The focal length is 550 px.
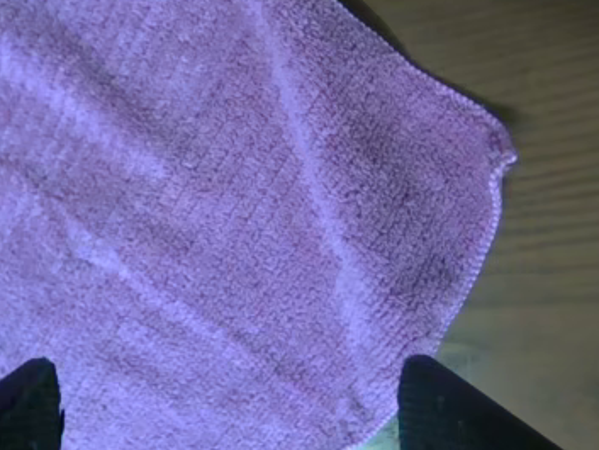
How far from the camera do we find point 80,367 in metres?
0.262

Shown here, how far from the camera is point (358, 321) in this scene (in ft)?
0.765

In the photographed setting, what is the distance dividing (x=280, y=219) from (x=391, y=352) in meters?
0.069

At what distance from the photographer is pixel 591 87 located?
0.206 meters

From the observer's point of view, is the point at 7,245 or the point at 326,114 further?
the point at 7,245

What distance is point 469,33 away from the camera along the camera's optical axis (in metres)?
0.207

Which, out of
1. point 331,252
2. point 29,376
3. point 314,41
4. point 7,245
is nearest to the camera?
point 29,376

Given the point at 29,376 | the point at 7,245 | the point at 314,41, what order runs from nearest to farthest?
the point at 29,376 → the point at 314,41 → the point at 7,245

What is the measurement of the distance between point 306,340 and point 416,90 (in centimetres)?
11.2

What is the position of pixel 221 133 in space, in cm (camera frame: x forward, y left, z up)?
(22.8, 3.3, 3.9)

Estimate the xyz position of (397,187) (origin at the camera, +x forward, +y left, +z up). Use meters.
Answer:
(0.221, -0.037, 0.015)

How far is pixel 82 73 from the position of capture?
9.03 inches

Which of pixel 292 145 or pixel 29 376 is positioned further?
pixel 292 145

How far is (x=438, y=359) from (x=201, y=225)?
11.2 centimetres

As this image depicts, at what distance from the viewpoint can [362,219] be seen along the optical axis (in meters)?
0.225

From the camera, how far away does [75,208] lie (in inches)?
9.63

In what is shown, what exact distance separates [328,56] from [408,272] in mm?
90

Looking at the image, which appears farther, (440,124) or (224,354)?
(224,354)

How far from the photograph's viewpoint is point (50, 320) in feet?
0.849

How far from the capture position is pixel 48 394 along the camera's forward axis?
0.087 meters

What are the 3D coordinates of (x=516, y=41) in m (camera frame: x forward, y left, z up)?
(0.206, -0.077, 0.066)

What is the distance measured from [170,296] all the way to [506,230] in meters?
0.142

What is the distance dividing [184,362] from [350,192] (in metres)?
0.110
